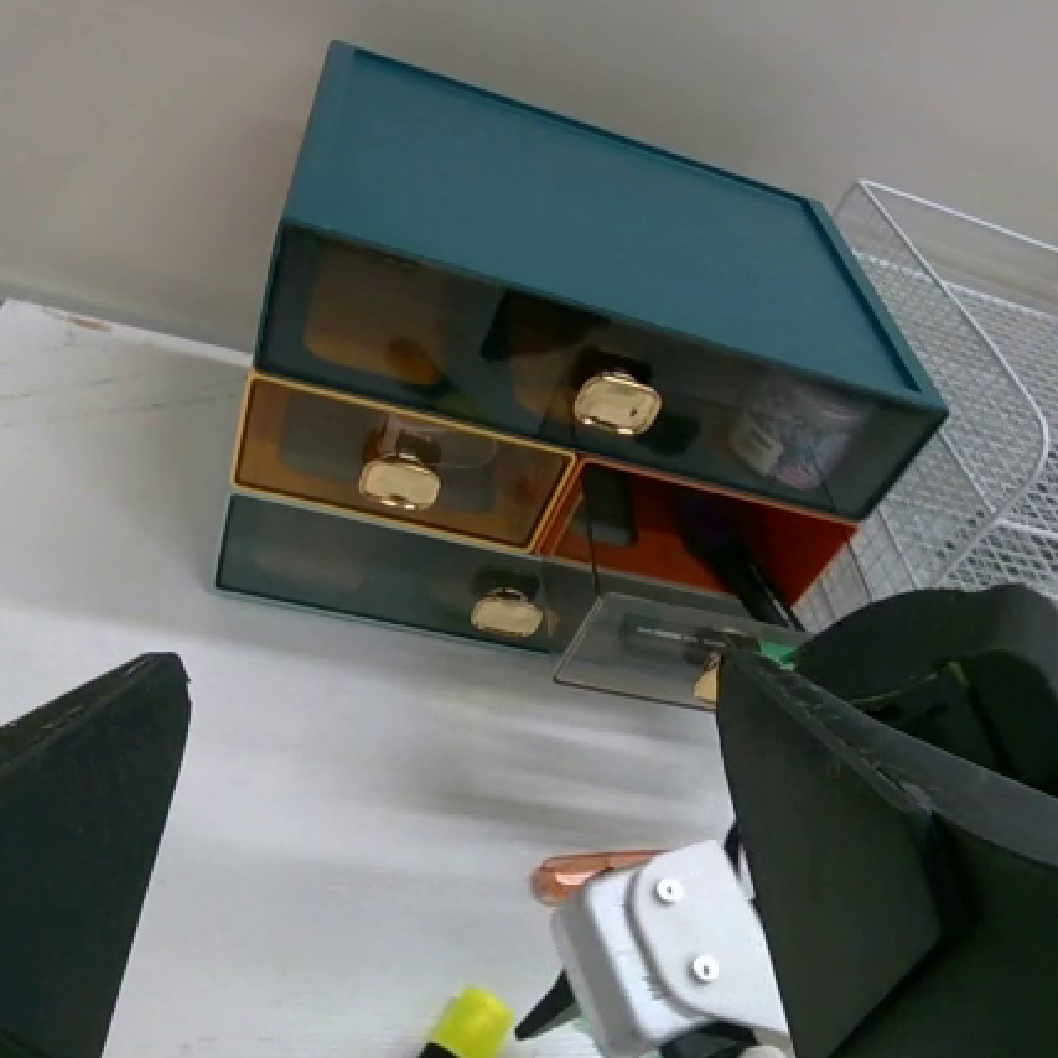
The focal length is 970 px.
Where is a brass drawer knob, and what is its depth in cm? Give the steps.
Location: (615, 402)
Edge pixels: (580, 391), (658, 414)
Apparent size = sqrt((658 - 580)^2 + (414 - 391)^2) = 81 px
True size ≈ 3.9 cm
Distance = focal length * true size / apparent size = 970 * 3.9 / 81 = 46.7 cm
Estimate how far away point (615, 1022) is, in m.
0.229
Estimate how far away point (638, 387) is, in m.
0.447
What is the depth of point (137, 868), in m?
0.129
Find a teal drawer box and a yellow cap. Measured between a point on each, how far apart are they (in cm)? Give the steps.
Teal drawer box: pixel (506, 266), depth ≈ 42.8 cm
Yellow cap: pixel (472, 1029), depth ≈ 40.7 cm
Difference in the image plane ≈ 32.8 cm
Depth difference = 42.8 - 40.7 = 2.1 cm
Distance = sqrt(difference in the image plane^2 + depth difference^2) = sqrt(32.8^2 + 2.1^2) = 32.9 cm
